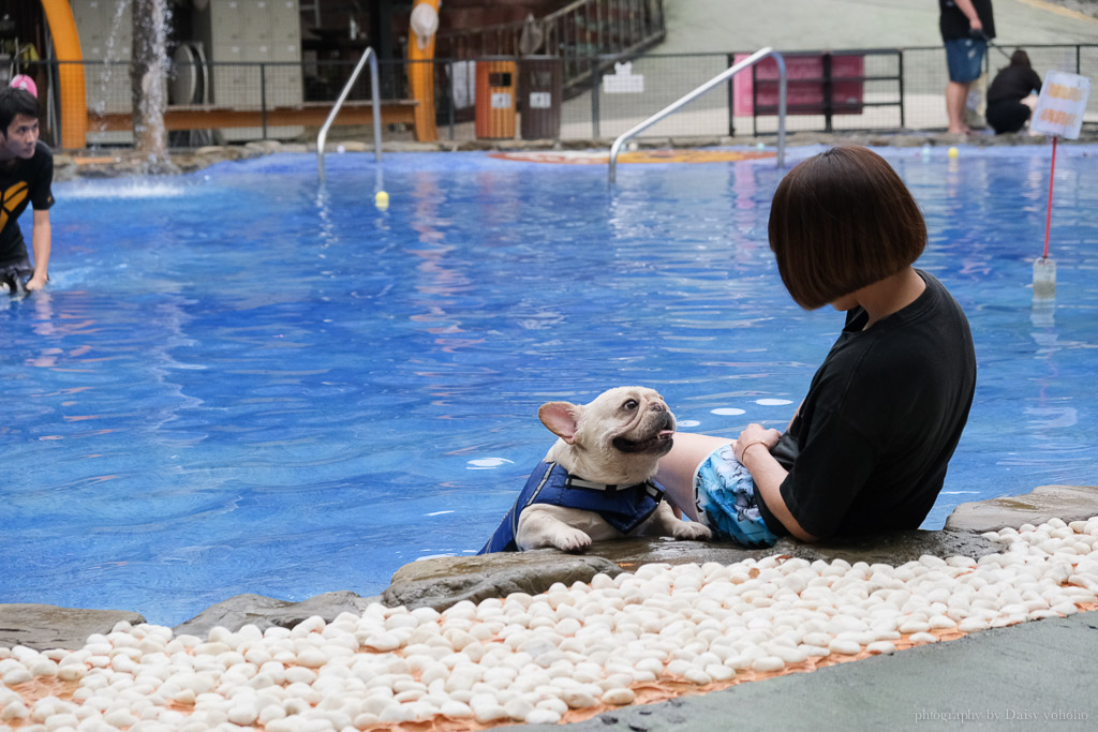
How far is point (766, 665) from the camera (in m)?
2.617
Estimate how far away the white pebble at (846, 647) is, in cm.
269.1
